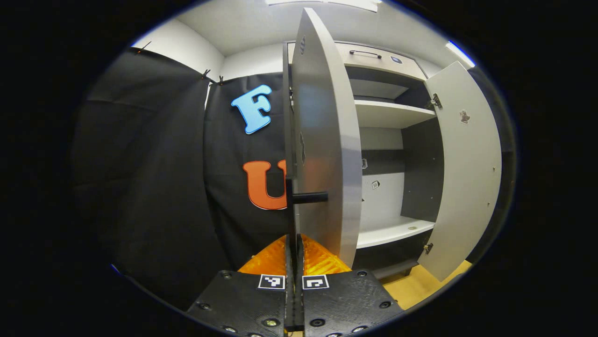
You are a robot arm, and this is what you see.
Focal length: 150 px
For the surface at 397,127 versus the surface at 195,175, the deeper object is the surface at 195,175.
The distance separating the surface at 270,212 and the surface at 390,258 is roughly 654 mm.
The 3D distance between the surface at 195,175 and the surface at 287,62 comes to 706 mm.
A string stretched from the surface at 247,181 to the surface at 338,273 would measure 733 mm.
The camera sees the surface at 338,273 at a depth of 65 mm.
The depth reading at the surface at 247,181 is 743 mm.
